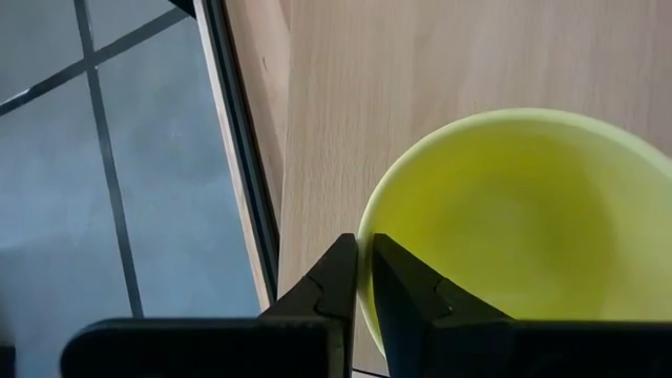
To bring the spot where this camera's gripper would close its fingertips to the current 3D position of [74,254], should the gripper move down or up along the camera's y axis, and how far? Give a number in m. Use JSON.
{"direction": "down", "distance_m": 0.307}

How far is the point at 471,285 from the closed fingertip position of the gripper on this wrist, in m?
0.06

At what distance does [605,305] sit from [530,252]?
0.03 metres

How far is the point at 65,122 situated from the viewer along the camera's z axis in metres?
1.76

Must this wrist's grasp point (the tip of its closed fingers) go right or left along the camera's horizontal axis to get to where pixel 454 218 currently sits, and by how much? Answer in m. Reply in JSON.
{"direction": "right", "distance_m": 0.038}

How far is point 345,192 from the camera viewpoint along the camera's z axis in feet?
0.69

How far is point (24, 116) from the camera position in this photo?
187.1 centimetres

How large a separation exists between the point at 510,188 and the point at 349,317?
10.1 cm

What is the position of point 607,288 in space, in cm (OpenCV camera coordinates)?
(9.6, 3.4, 12.0)

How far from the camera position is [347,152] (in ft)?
0.68

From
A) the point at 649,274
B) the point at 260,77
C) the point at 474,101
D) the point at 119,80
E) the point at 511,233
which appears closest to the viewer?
the point at 649,274

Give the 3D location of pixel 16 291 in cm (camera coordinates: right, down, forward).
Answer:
(-183.9, 56.8, 192.5)

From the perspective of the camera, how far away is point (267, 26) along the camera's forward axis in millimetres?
380

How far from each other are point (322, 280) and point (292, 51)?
184 mm

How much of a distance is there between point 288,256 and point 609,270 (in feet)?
0.55

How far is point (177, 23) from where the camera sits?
149.0 cm

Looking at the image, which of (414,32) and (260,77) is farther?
(260,77)

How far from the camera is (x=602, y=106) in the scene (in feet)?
0.53

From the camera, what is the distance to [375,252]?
0.308 feet

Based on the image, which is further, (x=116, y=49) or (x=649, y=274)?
(x=116, y=49)

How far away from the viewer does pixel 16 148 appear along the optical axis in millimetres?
1900

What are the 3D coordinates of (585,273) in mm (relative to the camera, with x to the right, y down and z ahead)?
(93, 31, 127)

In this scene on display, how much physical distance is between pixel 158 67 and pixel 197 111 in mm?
317

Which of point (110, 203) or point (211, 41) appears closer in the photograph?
point (211, 41)

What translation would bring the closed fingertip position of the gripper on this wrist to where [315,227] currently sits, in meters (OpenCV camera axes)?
(-0.025, 0.003, 0.108)

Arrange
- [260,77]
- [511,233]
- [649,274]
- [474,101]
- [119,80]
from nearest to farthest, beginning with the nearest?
[649,274]
[511,233]
[474,101]
[260,77]
[119,80]

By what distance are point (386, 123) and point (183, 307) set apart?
1592 millimetres
